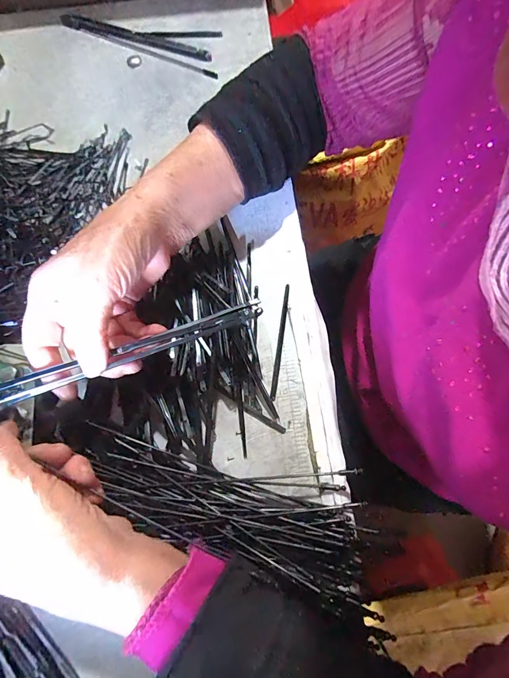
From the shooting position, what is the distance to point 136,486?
0.24m

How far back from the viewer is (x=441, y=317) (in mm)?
231

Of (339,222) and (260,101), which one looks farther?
(339,222)

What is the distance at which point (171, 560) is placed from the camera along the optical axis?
0.584 ft

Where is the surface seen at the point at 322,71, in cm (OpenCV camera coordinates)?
(5.5, -20.6, 28.1)

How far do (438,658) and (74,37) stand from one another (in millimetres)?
793

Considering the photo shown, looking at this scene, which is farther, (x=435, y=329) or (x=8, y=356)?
(x=8, y=356)

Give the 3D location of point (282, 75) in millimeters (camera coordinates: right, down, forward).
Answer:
(25, -206, 288)

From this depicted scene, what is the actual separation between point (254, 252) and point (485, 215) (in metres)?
0.18

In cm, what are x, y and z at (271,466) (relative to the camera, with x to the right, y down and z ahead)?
(1.5, 9.7, 25.9)

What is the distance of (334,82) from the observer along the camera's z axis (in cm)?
27.6

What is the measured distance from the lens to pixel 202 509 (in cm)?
23.5

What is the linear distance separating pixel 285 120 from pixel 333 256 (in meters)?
0.22

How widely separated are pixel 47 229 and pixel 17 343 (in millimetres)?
102

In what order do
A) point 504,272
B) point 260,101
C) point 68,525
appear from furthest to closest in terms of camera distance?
point 260,101 > point 504,272 > point 68,525

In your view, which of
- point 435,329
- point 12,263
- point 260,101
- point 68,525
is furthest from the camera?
point 12,263

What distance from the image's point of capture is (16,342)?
0.32 meters

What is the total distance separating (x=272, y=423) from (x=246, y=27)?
1.443 feet

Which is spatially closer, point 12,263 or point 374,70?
point 374,70

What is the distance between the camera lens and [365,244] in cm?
46.4

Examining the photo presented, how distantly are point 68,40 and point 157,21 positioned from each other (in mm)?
102

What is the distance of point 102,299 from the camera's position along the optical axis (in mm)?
216

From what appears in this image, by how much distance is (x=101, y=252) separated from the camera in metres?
0.22
